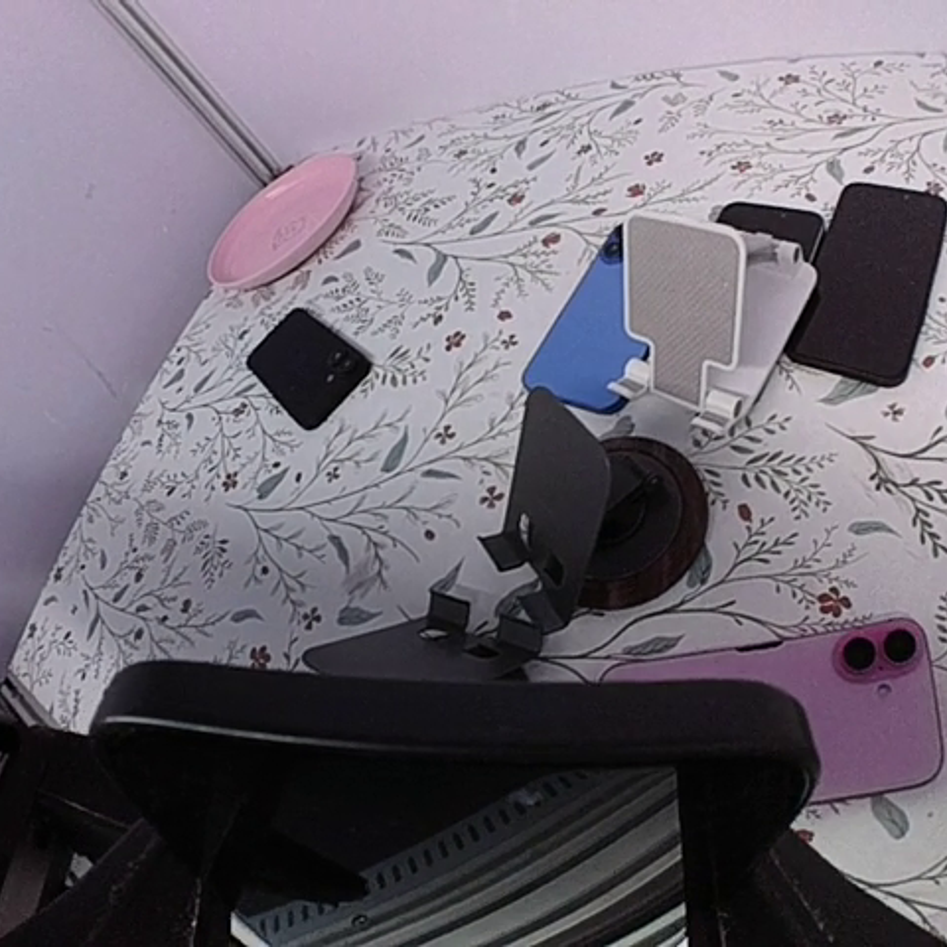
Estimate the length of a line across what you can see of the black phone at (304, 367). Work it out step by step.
Real size ≈ 7.2 cm
Endpoints: (274, 400), (337, 334)
Size in pixels = √((337 - 274)² + (400 - 334)²) = 91 px
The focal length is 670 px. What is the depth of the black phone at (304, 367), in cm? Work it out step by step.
Depth = focal length · real size / size in pixels = 670 · 7.2 / 91 = 53.0 cm
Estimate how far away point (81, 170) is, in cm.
64.0
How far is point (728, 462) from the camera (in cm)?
31.5
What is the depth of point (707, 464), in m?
0.320
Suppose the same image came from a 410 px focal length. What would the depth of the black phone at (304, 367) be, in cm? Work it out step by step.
Depth = focal length · real size / size in pixels = 410 · 7.2 / 91 = 32.4 cm
